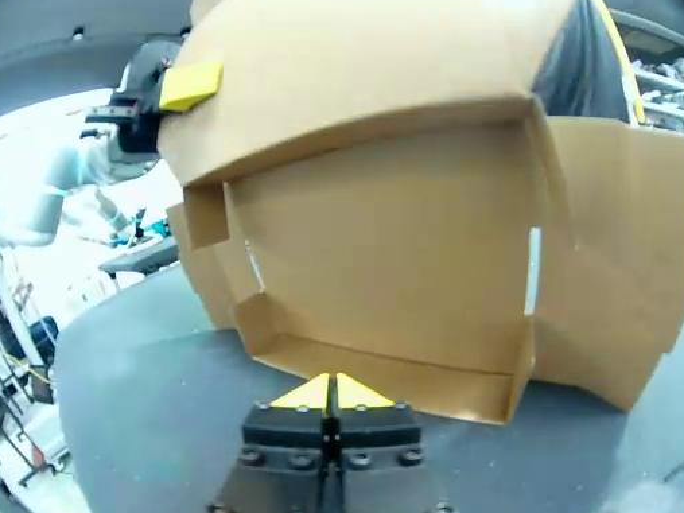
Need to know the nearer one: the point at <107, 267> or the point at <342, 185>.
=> The point at <342, 185> sits closer.
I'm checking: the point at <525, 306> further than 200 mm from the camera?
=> nope
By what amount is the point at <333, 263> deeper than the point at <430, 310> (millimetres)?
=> It's 24 mm farther away.
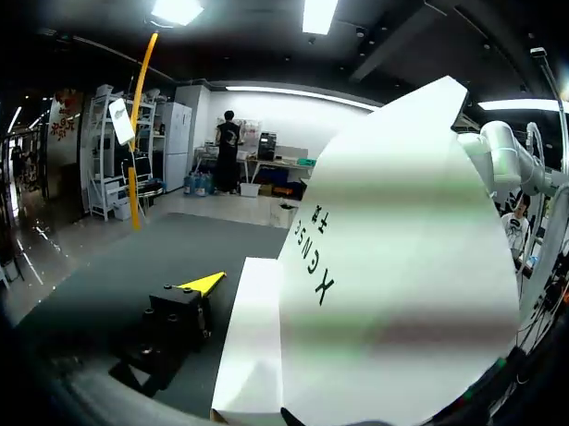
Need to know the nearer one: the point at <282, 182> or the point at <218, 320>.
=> The point at <218, 320> sits closer.
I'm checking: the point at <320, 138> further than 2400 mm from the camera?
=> yep
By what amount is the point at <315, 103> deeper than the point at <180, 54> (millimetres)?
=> It's 1667 mm farther away.
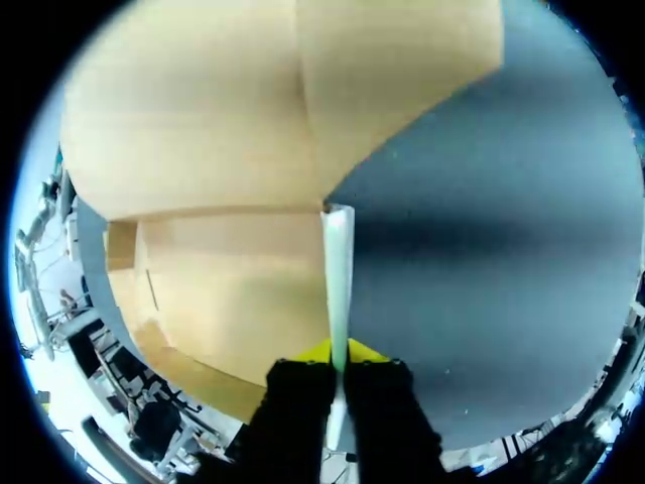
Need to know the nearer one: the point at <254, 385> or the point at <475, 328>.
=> The point at <475, 328> sits closer.
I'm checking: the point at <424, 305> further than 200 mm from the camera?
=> nope
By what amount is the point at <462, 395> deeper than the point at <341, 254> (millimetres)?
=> It's 49 mm farther away.
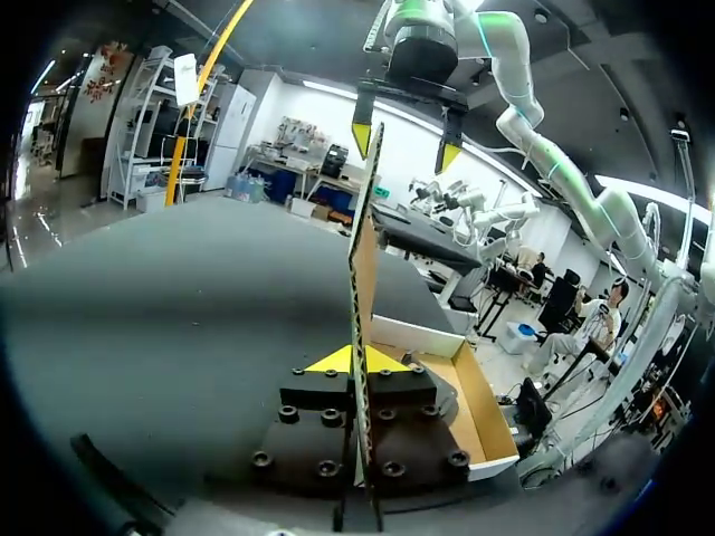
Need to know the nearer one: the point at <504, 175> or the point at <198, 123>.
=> The point at <198, 123> sits closer.
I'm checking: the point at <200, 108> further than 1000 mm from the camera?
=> yep
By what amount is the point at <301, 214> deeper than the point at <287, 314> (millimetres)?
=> It's 3739 mm farther away.
